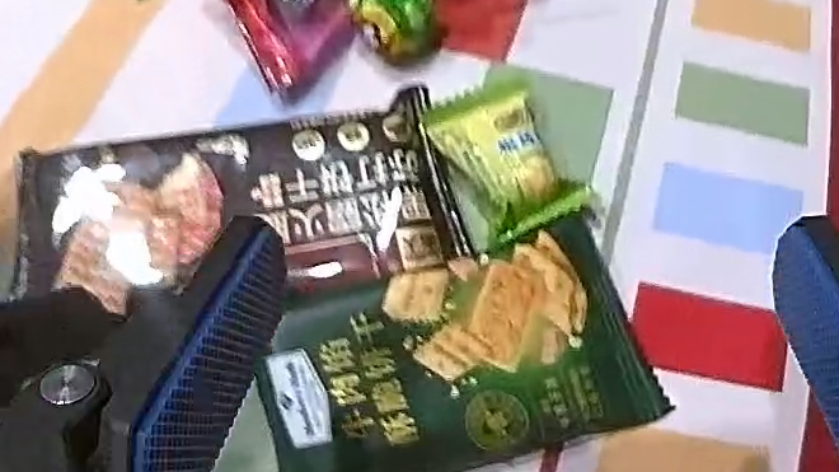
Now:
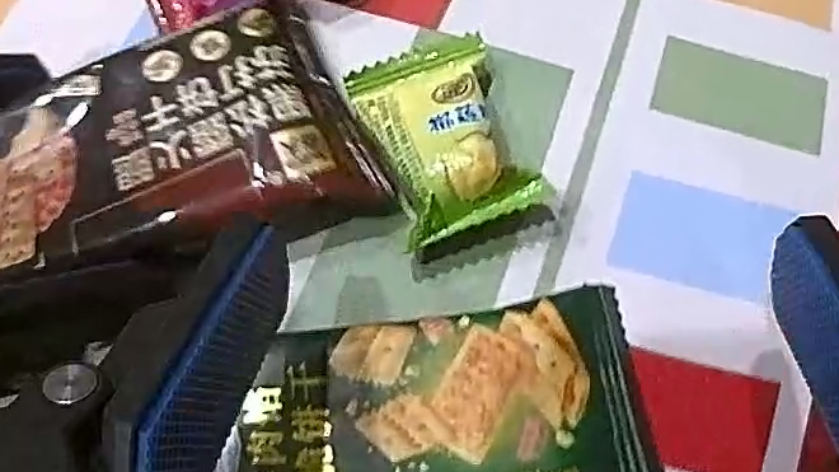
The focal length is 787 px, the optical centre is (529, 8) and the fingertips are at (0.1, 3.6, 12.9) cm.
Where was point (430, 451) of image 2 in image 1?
[475, 367]
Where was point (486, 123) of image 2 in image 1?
[541, 146]
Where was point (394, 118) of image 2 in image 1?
[467, 144]
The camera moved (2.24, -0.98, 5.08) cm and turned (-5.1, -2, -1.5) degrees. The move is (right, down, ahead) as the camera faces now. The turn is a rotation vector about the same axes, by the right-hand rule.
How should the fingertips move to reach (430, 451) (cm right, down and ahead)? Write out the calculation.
Same point in image 1: (475, 367)
Lens distortion: too large to triangulate
Depth by eye ≈ 11.8 cm
Right of the camera ≈ -1.7 cm
Down from the camera ≈ 7.5 cm
From the fingertips = (right, down, depth) - fingertips = (-1.7, 7.5, 11.8) - (0.1, 3.6, 12.9) = (-1.8, 3.9, -1.1) cm
Between the fingers? no
